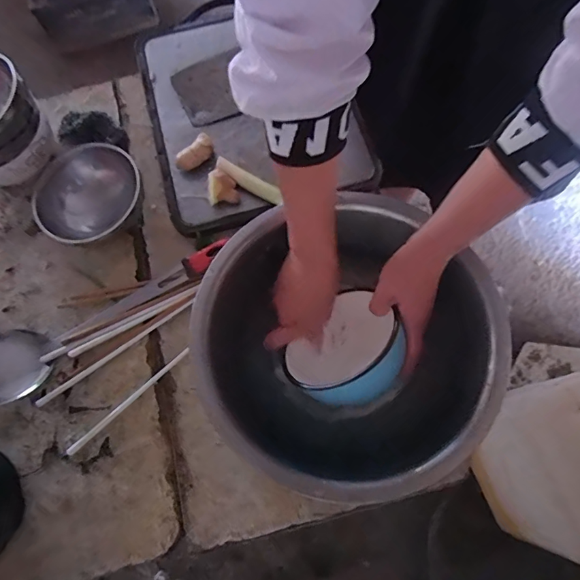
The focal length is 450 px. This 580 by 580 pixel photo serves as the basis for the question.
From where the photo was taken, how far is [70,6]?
52.38 inches

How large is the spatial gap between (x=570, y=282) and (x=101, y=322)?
113.4 cm

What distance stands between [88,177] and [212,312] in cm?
28.9

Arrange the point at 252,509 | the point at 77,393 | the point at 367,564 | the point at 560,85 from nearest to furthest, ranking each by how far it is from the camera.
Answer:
the point at 560,85 → the point at 252,509 → the point at 77,393 → the point at 367,564

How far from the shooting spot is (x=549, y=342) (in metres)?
1.081

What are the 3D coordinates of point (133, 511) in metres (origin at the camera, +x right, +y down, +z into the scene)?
(-0.181, 0.257, 0.517)

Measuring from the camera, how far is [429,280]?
45.0cm

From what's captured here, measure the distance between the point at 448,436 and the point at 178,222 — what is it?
16.85 inches

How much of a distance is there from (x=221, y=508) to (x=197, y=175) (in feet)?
1.445

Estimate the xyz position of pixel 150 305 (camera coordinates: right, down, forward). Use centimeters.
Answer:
(-18.5, 2.1, 58.7)

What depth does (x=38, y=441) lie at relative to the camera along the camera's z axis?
545 millimetres

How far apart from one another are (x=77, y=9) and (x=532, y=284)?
1.537 m

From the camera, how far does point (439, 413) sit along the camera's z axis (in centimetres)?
46.3

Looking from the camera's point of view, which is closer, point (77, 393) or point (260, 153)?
point (77, 393)

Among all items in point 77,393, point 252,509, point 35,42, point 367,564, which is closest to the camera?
point 252,509

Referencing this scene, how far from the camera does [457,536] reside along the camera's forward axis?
930mm

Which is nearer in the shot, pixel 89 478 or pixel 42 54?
pixel 89 478

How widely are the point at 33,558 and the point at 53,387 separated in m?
0.190

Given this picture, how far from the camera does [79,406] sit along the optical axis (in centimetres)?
55.6

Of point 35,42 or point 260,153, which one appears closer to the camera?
point 260,153

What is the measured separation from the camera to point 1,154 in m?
0.584

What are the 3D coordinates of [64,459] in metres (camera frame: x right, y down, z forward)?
(-0.271, 0.204, 0.535)

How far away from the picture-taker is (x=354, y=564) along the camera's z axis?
2.912 feet
